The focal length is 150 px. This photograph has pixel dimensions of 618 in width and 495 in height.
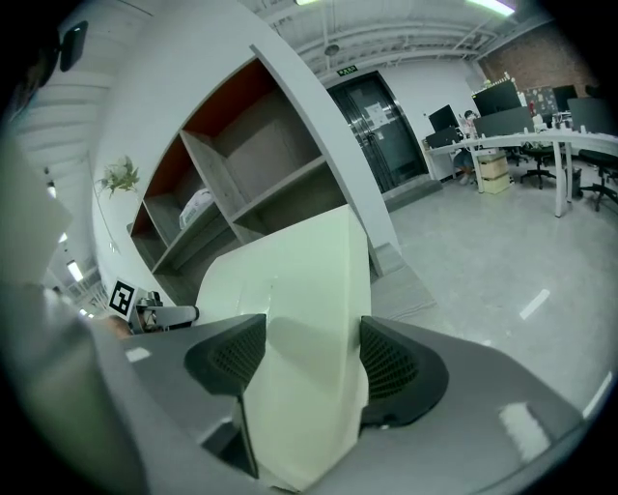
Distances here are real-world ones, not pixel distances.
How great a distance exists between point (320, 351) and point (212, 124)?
1.732 ft

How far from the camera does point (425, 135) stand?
6.730ft

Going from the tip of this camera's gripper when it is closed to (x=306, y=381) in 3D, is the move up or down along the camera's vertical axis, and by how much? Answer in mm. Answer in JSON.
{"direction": "down", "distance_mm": 30}

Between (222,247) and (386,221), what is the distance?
0.572 metres

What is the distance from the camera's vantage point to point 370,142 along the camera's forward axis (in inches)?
96.03

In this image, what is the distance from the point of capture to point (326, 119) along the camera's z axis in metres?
0.309

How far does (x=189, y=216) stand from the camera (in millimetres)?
342

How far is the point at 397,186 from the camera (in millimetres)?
2673

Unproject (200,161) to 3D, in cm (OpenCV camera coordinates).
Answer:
(-26.6, -19.9, 26.9)

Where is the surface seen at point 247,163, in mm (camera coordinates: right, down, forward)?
(-188, -238, 373)

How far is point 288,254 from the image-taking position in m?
0.108

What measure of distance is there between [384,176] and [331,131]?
298.6cm

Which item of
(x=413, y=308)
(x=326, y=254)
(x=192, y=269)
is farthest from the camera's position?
(x=192, y=269)

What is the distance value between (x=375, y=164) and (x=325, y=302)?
10.793 ft

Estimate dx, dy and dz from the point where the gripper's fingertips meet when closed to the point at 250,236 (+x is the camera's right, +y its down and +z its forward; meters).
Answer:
(-0.150, -0.076, 0.249)

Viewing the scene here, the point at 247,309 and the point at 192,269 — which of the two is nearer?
the point at 247,309

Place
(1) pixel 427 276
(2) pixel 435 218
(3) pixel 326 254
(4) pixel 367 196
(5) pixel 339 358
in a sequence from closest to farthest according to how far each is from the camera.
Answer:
(5) pixel 339 358, (3) pixel 326 254, (4) pixel 367 196, (1) pixel 427 276, (2) pixel 435 218

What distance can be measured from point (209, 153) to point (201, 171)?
3.46 inches

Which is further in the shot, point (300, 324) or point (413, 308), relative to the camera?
point (413, 308)

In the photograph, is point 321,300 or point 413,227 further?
point 413,227

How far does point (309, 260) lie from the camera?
3.94 inches

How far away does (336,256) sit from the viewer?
0.095 metres

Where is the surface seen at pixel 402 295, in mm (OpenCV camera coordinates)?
(172, 95, 245)

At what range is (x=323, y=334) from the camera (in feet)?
0.255

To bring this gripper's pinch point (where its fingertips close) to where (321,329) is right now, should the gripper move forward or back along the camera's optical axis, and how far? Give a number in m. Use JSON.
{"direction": "back", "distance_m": 0.027}

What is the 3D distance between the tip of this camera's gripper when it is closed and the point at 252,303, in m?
0.043

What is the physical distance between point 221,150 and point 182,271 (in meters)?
0.621
